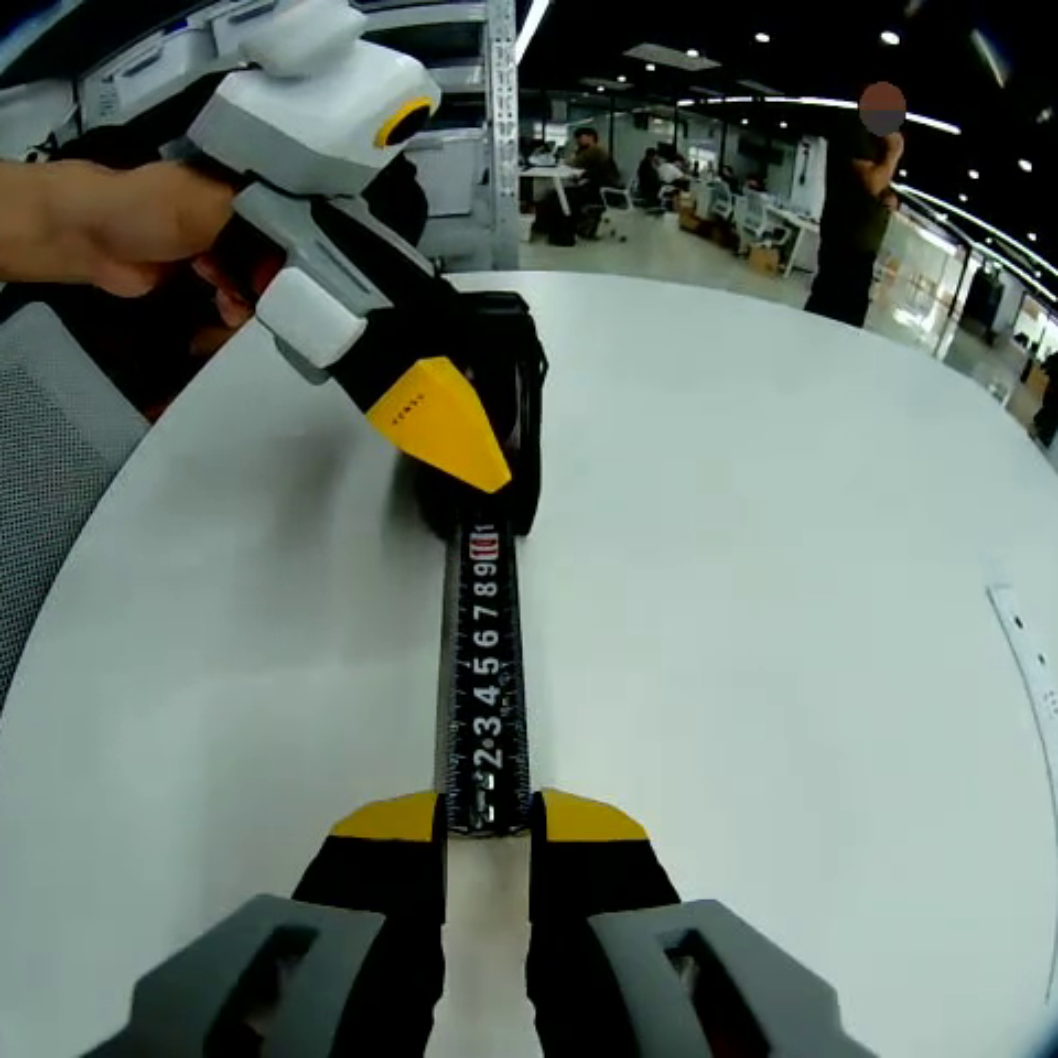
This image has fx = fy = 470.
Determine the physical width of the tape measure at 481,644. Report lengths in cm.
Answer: 2.2
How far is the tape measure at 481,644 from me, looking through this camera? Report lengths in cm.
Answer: 13.6
